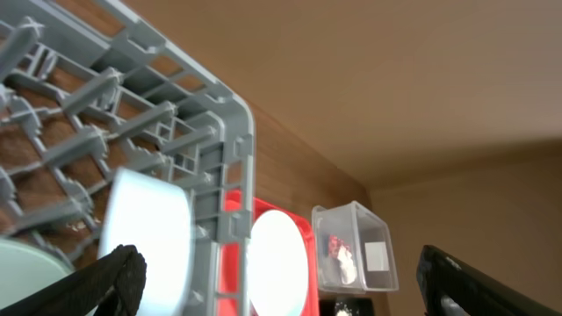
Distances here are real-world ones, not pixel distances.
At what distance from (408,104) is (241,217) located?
45.8 cm

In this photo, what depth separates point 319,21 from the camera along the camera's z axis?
39.2 centimetres

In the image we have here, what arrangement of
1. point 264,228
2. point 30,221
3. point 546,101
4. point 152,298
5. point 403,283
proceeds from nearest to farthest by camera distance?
point 152,298, point 30,221, point 264,228, point 546,101, point 403,283

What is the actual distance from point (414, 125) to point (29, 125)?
0.69 metres

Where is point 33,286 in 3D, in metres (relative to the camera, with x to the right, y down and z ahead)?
(-0.130, 0.067, 0.148)

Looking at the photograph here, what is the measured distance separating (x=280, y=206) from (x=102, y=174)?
34.1 cm

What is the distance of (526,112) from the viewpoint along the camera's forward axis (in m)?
0.64

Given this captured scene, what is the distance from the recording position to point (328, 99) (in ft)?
1.86

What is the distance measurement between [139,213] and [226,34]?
1.048ft

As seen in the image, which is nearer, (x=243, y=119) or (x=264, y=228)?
(x=243, y=119)

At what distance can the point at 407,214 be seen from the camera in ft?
3.56

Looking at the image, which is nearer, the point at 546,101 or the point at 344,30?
the point at 344,30

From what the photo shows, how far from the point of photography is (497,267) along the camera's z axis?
87.0 centimetres

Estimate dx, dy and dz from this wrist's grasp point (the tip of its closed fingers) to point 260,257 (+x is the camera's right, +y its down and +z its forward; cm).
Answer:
(-3.3, 12.4, 35.9)

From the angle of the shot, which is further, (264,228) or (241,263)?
(264,228)

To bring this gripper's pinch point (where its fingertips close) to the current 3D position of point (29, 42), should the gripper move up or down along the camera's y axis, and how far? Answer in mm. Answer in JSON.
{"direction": "up", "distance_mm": 121}

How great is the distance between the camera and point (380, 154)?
83.3cm

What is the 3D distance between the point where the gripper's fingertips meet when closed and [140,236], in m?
0.10

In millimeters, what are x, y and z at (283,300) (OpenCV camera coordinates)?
(3, 237, 474)

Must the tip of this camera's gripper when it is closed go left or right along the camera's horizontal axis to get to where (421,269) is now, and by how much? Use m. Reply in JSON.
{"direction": "right", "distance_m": 0.047}

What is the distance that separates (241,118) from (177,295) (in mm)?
226

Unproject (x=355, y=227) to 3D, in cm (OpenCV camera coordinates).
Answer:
(15.4, 14.4, 59.4)

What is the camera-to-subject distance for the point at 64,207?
0.17 metres

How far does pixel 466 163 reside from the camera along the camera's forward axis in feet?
3.00

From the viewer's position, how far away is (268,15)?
0.38 m

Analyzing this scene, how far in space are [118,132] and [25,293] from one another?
0.17m

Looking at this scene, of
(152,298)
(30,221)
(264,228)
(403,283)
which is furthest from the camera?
(403,283)
